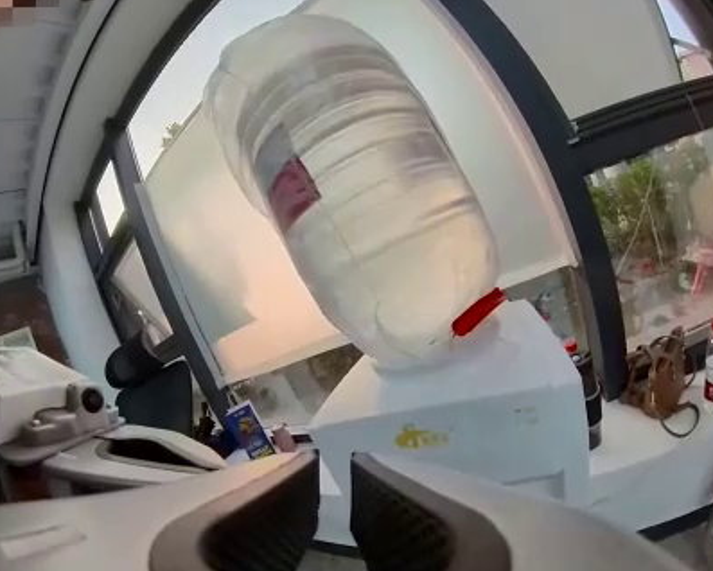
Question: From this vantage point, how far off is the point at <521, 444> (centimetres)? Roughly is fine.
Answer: 20cm.

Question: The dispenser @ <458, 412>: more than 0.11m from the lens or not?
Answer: yes

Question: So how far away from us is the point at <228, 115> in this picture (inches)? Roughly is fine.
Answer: That's 12in.

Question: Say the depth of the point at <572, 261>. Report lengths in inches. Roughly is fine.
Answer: It's 25in away.

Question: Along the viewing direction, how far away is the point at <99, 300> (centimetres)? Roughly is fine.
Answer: The camera is 156cm from the point at <99, 300>.

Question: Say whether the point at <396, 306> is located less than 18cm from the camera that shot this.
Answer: no

